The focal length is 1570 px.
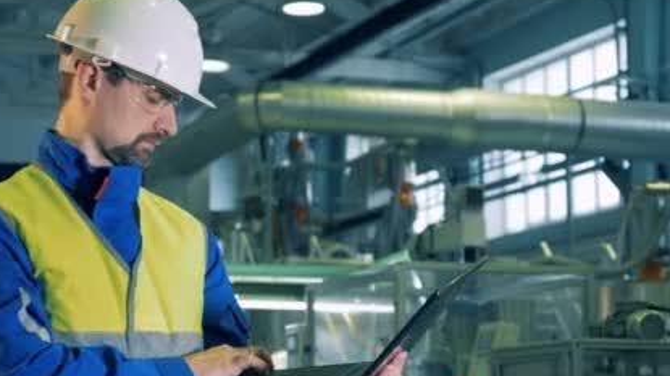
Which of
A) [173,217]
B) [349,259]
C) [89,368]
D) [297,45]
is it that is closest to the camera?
[89,368]

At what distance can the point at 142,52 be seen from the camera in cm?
221

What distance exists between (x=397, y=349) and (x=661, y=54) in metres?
13.9

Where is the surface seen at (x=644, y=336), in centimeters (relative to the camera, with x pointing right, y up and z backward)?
(166, -80, -849)

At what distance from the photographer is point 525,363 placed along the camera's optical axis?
8624 mm

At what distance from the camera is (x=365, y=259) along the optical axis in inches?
570

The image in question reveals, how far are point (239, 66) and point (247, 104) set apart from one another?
7790 millimetres

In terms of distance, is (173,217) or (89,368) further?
(173,217)

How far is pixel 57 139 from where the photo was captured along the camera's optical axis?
7.27 feet

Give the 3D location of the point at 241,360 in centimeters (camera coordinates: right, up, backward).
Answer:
(-13, -23, -210)

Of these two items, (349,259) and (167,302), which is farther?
(349,259)

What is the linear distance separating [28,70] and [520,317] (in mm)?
11264

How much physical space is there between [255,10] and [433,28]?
2.11m

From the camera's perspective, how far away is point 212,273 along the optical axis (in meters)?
2.39

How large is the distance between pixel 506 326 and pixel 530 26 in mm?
7641

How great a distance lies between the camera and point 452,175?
18.9 metres

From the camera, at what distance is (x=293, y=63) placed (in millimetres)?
17960

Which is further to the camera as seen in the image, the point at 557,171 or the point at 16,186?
the point at 557,171

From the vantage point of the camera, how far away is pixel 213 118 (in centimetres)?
1298

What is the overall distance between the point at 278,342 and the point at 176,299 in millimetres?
11196

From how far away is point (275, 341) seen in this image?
13394 millimetres

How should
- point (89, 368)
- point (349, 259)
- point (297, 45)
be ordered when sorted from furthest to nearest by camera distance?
point (297, 45)
point (349, 259)
point (89, 368)

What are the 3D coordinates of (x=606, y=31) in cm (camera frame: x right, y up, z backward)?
(282, 163, -1643)
